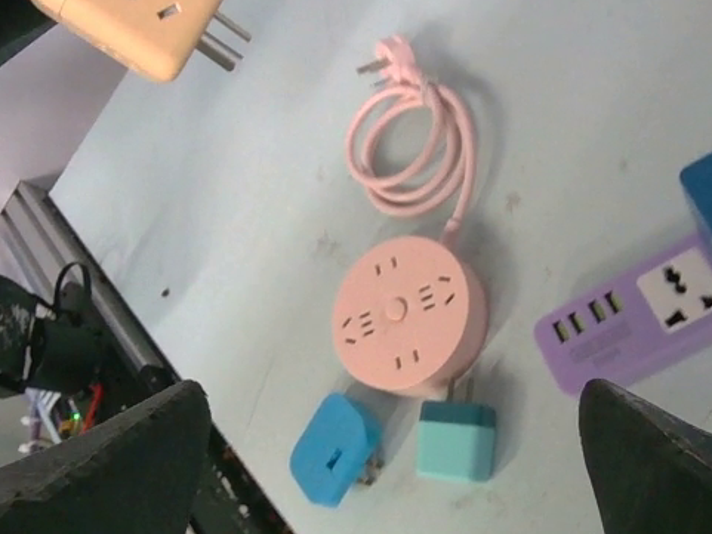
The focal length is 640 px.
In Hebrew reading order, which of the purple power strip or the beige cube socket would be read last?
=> the beige cube socket
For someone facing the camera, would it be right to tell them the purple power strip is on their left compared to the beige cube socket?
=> yes
